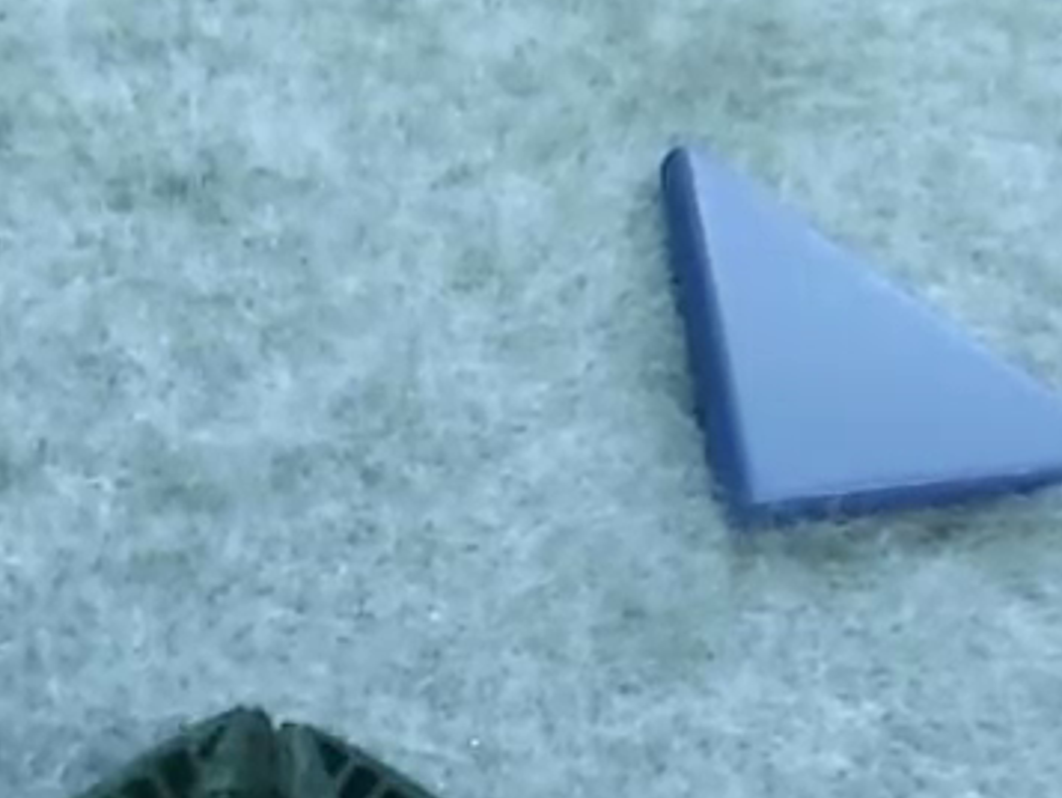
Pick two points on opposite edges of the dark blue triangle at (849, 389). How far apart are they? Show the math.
Actual size: about 3.3 cm
Edge pixels: (760, 524), (911, 299)
Apparent size = sqrt((911 - 760)^2 + (524 - 299)^2) = 271 px
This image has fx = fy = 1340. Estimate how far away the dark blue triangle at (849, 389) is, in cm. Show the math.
Distance from the camera = focal length * actual size / apparent size = 1340 * 3.3 / 271 = 16.3 cm
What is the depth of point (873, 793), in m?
0.150
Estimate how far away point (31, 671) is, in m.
0.147
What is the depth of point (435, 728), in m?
0.149
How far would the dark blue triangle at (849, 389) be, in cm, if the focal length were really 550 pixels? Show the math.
Distance from the camera = focal length * actual size / apparent size = 550 * 3.3 / 271 = 6.7 cm
